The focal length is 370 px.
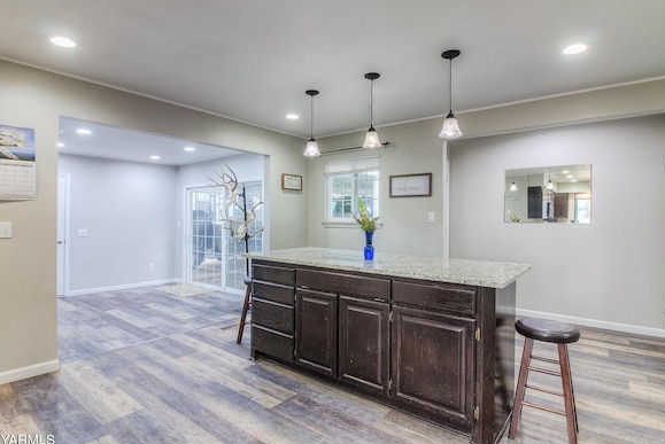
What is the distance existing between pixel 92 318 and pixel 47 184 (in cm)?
247

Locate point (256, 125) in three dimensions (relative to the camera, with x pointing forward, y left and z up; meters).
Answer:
(4.82, 1.01, 1.28)

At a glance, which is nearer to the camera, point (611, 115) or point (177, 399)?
point (177, 399)

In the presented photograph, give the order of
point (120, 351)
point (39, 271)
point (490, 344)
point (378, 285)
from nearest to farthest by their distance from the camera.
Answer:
point (490, 344) < point (378, 285) < point (39, 271) < point (120, 351)

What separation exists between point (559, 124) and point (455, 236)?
6.18ft

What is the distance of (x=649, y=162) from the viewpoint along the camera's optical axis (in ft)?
13.1

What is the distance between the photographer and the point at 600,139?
422cm

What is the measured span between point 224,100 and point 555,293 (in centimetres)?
443

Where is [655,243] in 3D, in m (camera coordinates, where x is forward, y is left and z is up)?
(4.01, -3.42, -0.23)

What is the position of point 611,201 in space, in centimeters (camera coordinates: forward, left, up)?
(418, -310, 23)

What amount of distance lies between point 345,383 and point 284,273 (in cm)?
97

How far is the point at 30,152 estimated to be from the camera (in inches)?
113

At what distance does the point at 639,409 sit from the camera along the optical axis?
8.42 feet

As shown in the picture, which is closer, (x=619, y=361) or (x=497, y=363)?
(x=497, y=363)

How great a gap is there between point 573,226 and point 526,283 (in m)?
0.88

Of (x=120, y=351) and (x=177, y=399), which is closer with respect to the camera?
(x=177, y=399)

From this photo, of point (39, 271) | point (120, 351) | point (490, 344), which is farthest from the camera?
point (120, 351)

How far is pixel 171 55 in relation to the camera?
108 inches

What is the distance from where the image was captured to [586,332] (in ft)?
13.7

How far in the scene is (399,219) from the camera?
15.8ft

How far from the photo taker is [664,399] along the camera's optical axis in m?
2.69

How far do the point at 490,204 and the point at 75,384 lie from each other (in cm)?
476

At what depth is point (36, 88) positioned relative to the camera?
291cm
